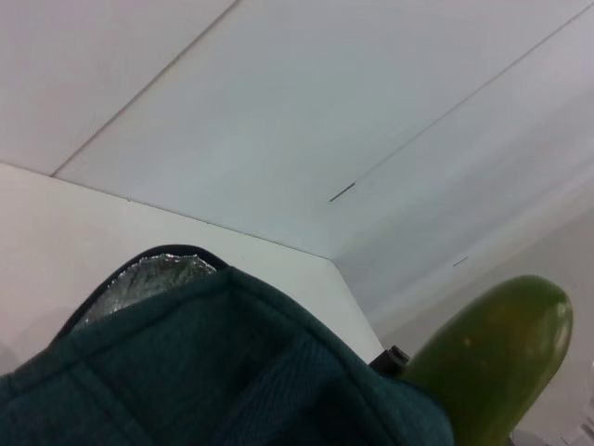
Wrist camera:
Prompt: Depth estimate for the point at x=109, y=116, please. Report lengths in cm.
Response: 46.4 cm

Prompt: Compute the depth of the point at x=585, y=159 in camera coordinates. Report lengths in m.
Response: 1.144 m

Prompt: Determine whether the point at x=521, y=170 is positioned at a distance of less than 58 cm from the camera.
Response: No

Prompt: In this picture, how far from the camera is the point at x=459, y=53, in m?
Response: 0.609 m

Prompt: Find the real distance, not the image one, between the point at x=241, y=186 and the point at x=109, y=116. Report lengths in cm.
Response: 21.4 cm

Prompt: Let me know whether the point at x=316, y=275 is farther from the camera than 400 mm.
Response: Yes

